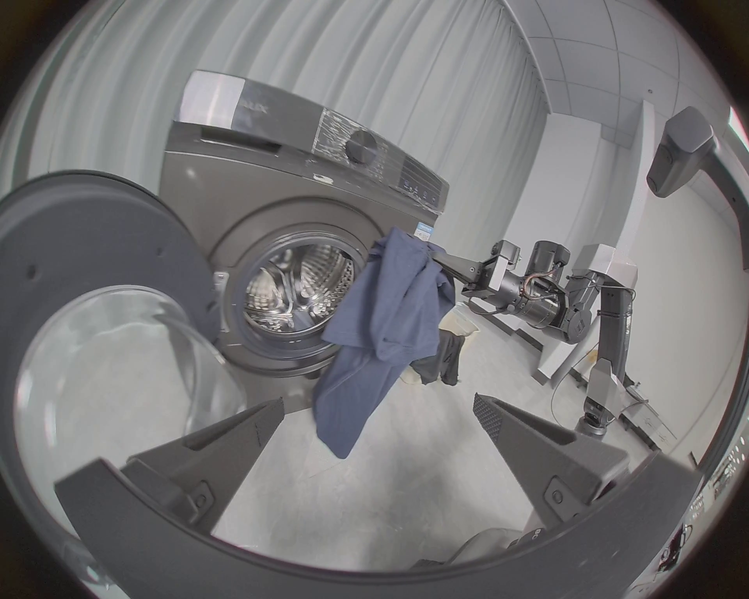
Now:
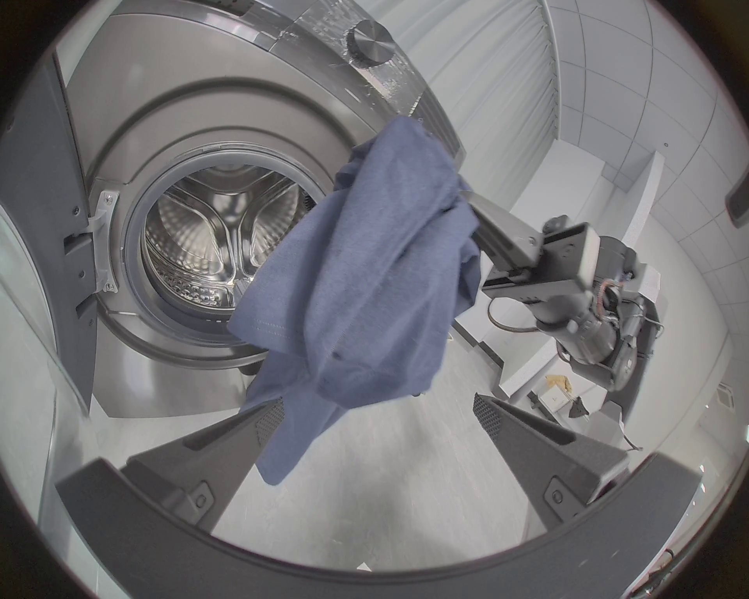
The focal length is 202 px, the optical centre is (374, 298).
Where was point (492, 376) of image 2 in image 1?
[532, 360]
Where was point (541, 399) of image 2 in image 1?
[585, 377]
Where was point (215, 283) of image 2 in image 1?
[277, 315]
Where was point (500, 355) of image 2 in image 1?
[539, 340]
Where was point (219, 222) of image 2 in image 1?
[275, 270]
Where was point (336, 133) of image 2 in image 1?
[353, 211]
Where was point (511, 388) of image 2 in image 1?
[550, 370]
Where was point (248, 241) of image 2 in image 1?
[298, 280]
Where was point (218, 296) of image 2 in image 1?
[280, 325]
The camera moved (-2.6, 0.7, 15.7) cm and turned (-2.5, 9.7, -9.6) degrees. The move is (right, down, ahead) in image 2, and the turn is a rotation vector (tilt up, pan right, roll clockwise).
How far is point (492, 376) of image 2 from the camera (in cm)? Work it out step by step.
Same point in image 1: (532, 360)
Lens distortion: too large to triangulate
Depth by eye ≈ 187.5 cm
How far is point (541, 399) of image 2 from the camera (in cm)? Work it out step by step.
Same point in image 1: (585, 377)
Lens distortion: too large to triangulate
Depth by eye ≈ 177.7 cm
